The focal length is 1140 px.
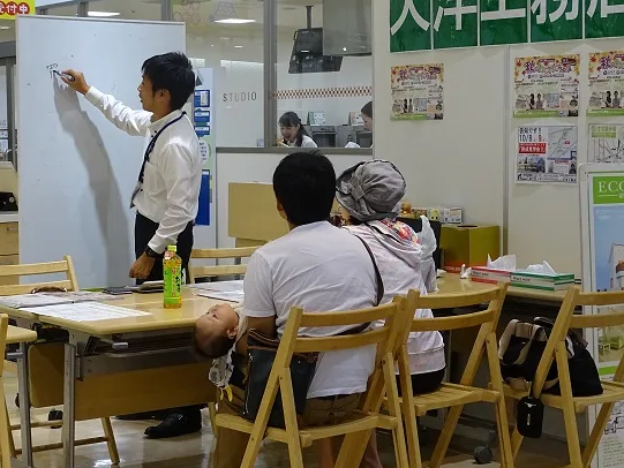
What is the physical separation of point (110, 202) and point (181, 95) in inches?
37.6

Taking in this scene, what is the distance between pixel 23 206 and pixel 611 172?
2924 mm

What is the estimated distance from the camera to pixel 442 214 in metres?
5.83

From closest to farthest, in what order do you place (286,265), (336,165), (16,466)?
(286,265) < (16,466) < (336,165)

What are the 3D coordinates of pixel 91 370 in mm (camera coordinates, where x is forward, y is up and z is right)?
(4420, -530, -854)

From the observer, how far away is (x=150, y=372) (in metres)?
4.71

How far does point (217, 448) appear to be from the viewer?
4.31 meters

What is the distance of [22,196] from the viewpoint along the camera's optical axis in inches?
229

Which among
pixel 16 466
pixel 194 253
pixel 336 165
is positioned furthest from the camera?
pixel 336 165

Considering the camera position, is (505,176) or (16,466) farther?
(505,176)

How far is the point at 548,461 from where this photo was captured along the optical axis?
17.5ft

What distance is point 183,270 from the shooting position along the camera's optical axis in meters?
5.43

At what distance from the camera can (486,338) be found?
4302 mm

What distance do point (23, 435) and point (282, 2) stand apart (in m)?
5.80

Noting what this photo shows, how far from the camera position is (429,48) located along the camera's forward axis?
595cm

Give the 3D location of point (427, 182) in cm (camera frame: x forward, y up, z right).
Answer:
(599, 27, 60)

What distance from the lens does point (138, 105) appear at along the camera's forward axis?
6206mm

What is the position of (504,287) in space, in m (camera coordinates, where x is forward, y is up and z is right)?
(4.30, -0.20, 0.72)

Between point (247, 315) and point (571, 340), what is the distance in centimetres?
131

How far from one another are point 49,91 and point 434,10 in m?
2.03

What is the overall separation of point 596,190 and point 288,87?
5.04 m

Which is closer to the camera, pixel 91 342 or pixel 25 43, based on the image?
pixel 91 342

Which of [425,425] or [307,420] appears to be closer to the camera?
[307,420]
